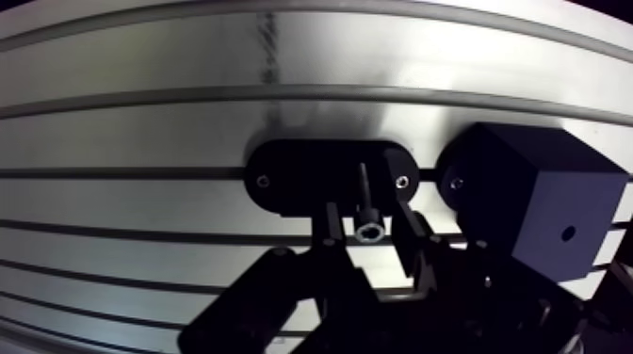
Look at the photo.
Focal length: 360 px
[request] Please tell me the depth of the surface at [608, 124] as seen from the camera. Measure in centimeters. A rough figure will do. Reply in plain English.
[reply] Looking through the camera, the surface at [608, 124] is about 20 centimeters away.
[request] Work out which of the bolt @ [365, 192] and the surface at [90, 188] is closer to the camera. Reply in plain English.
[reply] Of the bolt @ [365, 192] and the surface at [90, 188], the lower depth value goes to the bolt @ [365, 192].
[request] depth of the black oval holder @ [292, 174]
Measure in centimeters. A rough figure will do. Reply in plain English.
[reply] The black oval holder @ [292, 174] appears at a camera distance of 21 centimeters.
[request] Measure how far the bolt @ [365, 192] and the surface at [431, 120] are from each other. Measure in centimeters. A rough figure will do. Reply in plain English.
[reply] The distance separating the bolt @ [365, 192] and the surface at [431, 120] is roughly 6 centimeters.
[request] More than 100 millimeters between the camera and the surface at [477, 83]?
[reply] Yes.
